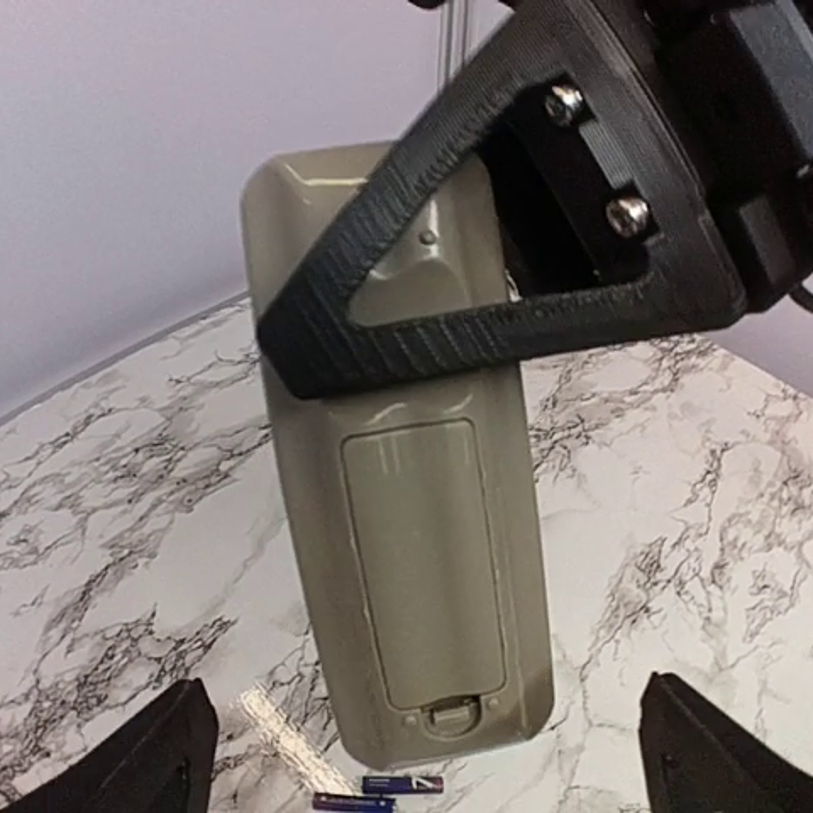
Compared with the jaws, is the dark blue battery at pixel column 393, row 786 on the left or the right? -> Going by the photo, left.
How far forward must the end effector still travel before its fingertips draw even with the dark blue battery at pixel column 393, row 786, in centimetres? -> The dark blue battery at pixel column 393, row 786: 9.4 cm.
